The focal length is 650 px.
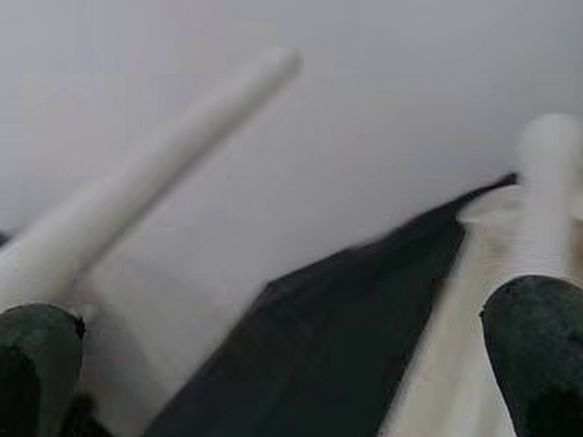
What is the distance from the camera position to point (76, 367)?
3.67 inches

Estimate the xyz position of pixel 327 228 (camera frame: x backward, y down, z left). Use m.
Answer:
(-0.797, 0.013, -0.043)

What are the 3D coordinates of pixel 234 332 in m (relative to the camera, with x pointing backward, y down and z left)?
(-0.848, 0.151, 0.075)

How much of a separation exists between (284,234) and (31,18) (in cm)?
42.0

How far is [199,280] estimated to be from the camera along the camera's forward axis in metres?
0.877

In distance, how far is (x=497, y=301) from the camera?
10.0 cm

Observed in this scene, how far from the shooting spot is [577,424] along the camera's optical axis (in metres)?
0.076

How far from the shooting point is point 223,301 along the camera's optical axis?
34.59 inches

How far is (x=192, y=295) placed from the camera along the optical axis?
35.06 inches

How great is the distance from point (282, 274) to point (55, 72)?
39.2 centimetres

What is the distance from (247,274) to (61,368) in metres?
0.766

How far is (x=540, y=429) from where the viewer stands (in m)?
0.084

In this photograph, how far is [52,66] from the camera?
81.7 centimetres

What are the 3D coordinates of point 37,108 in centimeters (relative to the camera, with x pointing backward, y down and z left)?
(-84.6, -14.7, 33.8)

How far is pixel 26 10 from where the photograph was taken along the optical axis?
802 mm
